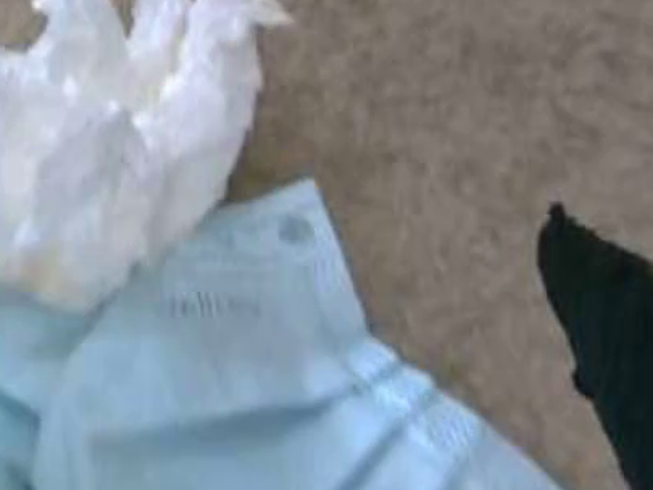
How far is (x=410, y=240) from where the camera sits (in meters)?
0.182

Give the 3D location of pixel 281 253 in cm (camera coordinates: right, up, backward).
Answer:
(-1.0, -0.1, -17.2)

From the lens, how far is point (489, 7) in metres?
0.214

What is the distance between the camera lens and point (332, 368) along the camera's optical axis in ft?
0.513

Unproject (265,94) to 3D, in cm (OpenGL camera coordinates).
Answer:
(-1.6, 2.9, -20.2)

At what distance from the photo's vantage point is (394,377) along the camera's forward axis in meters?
0.155

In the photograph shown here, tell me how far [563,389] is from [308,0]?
101 millimetres

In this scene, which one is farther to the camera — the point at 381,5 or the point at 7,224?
the point at 381,5

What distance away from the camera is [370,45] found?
0.687 feet

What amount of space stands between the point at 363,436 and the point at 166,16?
81 millimetres

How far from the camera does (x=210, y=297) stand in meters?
0.161

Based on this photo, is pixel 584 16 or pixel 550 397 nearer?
pixel 550 397

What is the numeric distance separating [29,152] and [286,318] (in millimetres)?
59

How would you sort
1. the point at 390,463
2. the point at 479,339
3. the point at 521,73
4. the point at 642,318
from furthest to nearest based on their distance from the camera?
the point at 521,73, the point at 479,339, the point at 390,463, the point at 642,318

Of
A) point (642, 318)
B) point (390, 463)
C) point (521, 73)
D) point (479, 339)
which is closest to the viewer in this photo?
point (642, 318)

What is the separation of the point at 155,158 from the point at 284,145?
1.76 inches

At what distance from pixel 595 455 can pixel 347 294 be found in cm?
5.1

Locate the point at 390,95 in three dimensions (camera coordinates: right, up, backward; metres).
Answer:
(0.015, 0.028, -0.202)

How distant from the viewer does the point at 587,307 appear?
0.390 feet

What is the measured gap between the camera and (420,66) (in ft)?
0.675

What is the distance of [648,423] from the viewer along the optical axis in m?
0.108

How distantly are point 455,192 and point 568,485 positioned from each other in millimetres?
55

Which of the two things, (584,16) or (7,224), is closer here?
(7,224)
